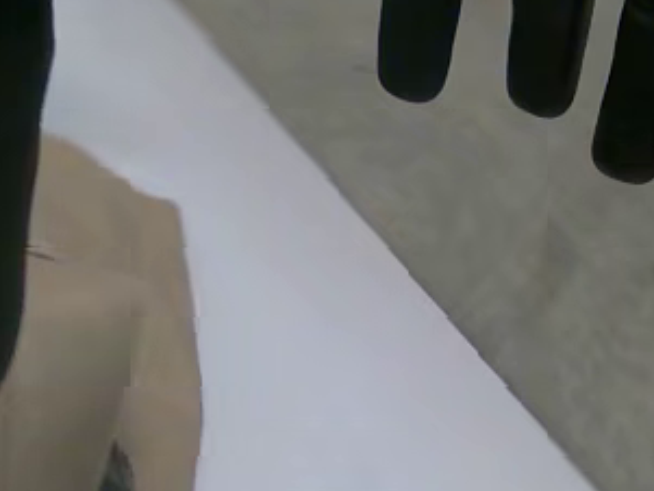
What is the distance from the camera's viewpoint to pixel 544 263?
2.232 feet

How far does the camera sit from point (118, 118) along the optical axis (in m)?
0.631

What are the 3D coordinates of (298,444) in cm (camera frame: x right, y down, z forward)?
(-1.5, 10.9, 46.2)

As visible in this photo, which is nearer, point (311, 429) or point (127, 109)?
point (311, 429)

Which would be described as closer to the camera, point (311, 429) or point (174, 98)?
point (311, 429)

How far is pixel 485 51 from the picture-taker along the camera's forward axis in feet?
2.363

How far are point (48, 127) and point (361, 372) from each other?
25.1cm

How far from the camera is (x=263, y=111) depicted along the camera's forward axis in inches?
33.10

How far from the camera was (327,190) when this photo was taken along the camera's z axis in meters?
0.785

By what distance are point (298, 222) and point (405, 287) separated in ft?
0.351

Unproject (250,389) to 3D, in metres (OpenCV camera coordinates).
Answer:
(-0.042, 0.081, 0.475)

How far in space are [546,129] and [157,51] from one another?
0.344 metres

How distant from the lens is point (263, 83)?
0.860 metres

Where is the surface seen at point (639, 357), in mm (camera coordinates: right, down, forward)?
(238, 84, 630)

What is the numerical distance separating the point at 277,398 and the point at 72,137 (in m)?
0.221

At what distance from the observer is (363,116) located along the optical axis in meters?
0.790

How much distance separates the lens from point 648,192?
0.634 meters

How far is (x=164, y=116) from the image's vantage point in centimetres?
68.5

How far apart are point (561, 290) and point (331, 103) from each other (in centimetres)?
28.3

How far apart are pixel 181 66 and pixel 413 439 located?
42.3 cm
